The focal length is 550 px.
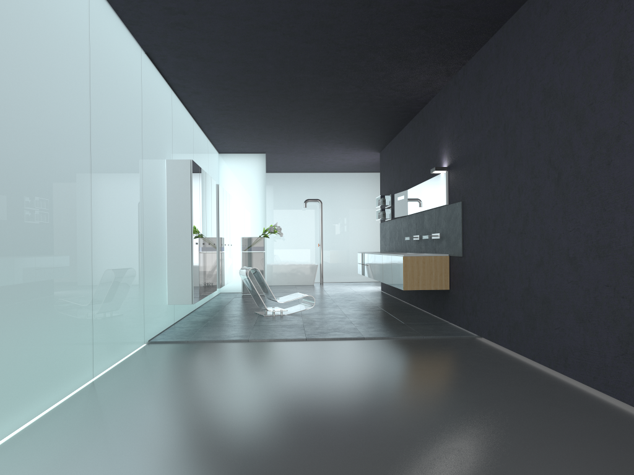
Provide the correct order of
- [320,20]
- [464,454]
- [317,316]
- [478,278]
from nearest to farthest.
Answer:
[464,454] → [320,20] → [478,278] → [317,316]

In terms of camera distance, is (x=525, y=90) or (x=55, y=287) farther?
(x=525, y=90)

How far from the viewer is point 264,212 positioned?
14.9 meters

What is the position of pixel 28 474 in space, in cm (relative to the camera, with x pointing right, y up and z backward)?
(-158, -123, -301)

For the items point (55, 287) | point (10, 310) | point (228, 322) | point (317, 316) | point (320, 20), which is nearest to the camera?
point (10, 310)

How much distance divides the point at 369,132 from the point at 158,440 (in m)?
9.89

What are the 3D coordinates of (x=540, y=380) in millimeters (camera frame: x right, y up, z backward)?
(2027, -1193, -4985)

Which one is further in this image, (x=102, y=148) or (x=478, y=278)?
(x=478, y=278)

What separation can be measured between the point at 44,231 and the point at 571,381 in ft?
15.2

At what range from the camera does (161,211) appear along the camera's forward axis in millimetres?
8018

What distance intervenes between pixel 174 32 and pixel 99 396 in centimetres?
428

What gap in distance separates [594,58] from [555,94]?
0.67 m

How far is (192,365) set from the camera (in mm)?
5788

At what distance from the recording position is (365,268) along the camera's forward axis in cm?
1274

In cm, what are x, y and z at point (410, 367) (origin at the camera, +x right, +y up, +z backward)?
(95, -120, -557)

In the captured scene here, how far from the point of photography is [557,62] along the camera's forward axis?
16.9 feet

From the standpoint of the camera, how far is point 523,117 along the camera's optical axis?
5.89 meters

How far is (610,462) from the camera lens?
309cm

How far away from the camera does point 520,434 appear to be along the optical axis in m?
3.57

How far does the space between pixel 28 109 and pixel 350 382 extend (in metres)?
3.41

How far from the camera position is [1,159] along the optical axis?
140 inches

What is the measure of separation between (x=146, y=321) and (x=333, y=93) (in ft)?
15.7
